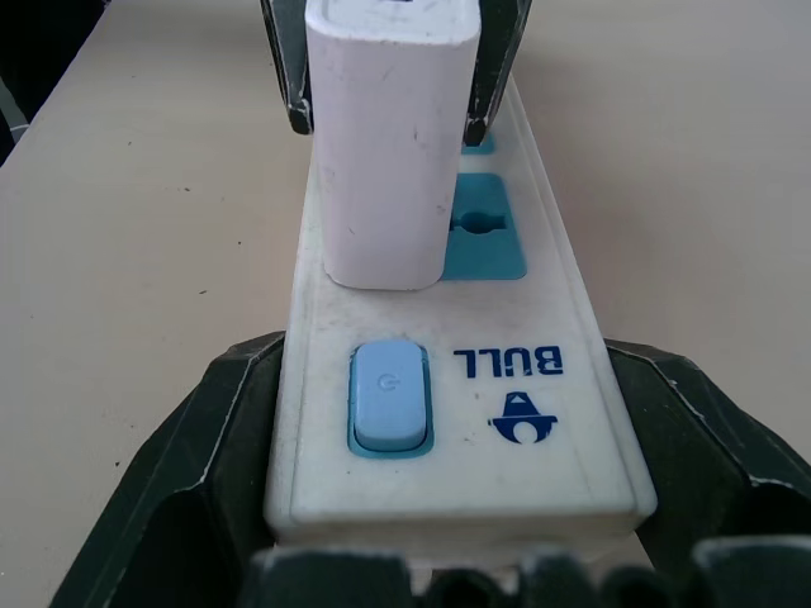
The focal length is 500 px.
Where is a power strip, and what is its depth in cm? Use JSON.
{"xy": [532, 394], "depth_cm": 8.1}
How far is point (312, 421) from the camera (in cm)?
7.6
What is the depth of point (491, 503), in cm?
7.0
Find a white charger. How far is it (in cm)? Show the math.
Location: (382, 152)
Edges: (314, 145), (461, 145)
Apparent size = 461 - 314 = 147 px
Actual size ≈ 2.3 cm
Distance = focal length × actual size / apparent size = 500 × 2.3 / 147 = 7.8 cm
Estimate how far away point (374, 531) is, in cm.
7.1
